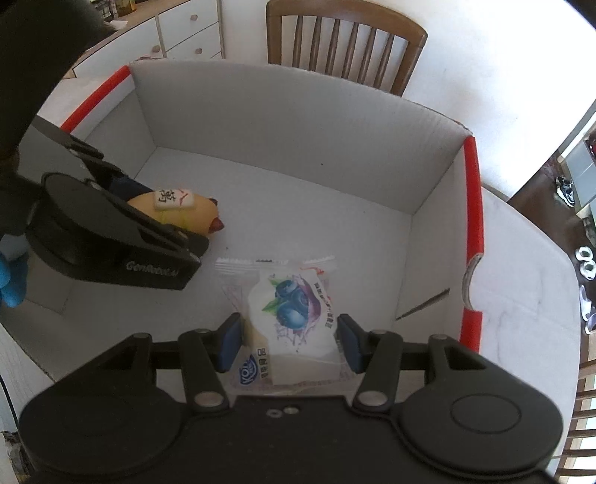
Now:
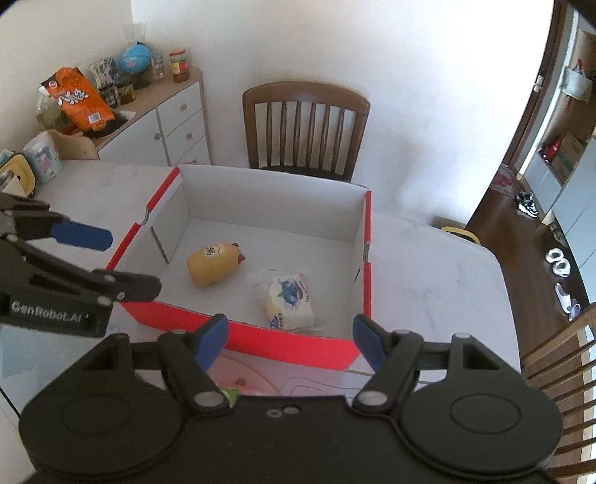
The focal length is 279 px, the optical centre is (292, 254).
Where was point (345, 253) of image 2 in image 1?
[400, 231]
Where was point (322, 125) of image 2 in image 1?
[363, 52]
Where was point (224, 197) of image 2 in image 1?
[201, 113]
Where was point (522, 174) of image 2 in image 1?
[563, 157]
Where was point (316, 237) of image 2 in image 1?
[355, 195]
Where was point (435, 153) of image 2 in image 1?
[493, 110]
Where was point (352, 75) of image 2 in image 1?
[407, 0]
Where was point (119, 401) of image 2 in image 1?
on the gripper
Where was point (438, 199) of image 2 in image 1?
[485, 163]
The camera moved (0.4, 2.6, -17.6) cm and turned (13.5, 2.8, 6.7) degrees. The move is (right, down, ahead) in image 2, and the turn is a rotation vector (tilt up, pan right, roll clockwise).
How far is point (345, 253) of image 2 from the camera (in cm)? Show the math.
Same point in image 1: (400, 231)
Lens distortion: too large to triangulate
Depth ≈ 40.8 cm
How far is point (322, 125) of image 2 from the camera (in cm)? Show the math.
Same point in image 1: (363, 52)
Lens distortion: too large to triangulate
Depth ≈ 95.8 cm
